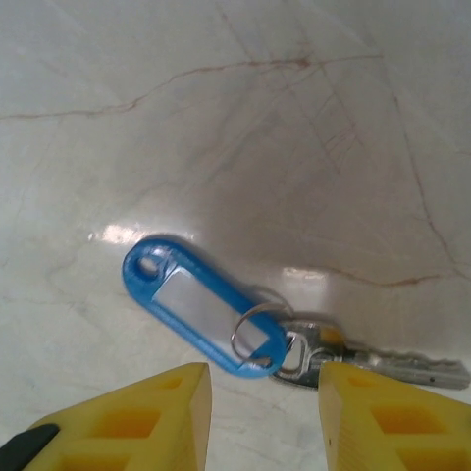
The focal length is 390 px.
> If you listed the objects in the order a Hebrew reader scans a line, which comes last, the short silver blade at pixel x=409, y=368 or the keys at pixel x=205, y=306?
the keys
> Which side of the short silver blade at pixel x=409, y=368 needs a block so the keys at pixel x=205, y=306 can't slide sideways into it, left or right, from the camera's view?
left
